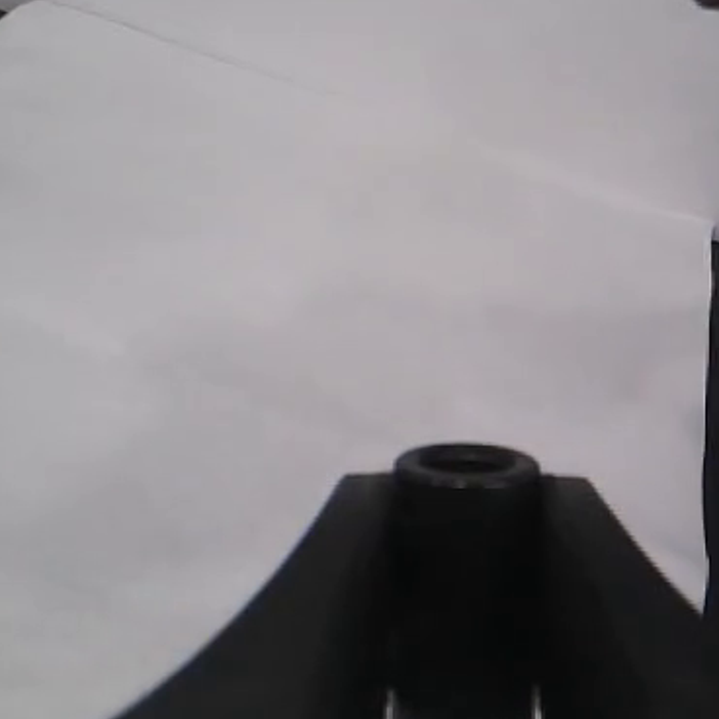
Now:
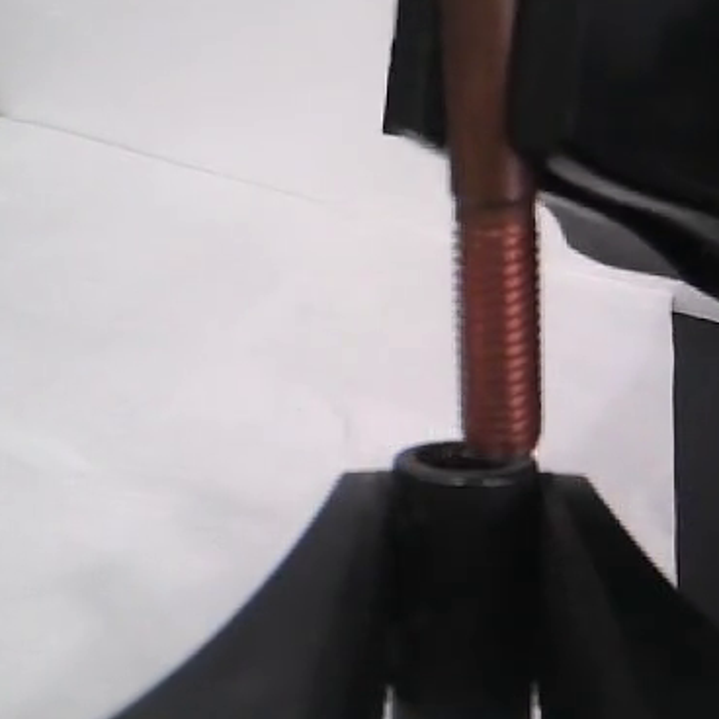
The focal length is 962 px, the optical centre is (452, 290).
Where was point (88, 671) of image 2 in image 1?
[118, 547]
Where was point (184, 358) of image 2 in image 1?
[219, 253]
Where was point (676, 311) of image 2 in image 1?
[717, 240]
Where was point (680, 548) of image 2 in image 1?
[708, 472]
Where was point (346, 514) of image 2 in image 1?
on the gripper
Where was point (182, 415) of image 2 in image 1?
[216, 308]
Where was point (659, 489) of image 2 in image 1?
[690, 414]
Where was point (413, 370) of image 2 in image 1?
[448, 280]
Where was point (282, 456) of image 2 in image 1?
[314, 355]
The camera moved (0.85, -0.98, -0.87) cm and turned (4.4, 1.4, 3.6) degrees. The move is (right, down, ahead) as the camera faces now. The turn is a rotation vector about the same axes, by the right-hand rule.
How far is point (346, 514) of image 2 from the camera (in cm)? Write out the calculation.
In image 1: it moves with the camera, so can't triangulate
Estimated depth: about 10.3 cm
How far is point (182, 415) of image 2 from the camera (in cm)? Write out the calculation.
In image 1: (216, 308)
Lens distortion: small
Without the rotation = (216, 308) rotated by (-4.4, -1.4, -3.6) degrees = (194, 398)
Shift in y = 398 - 415 = -17 px
Pixels from centre = 398 - 290 = 108 px
Depth = (focal length * move down - pixels from centre * move ahead) / shift = (962 * (-0.98) - 108 * (-0.87)) / (-17) = (-942.76 - (-93.96)) / (-17) = -848.8 / (-17) = 49.9 cm
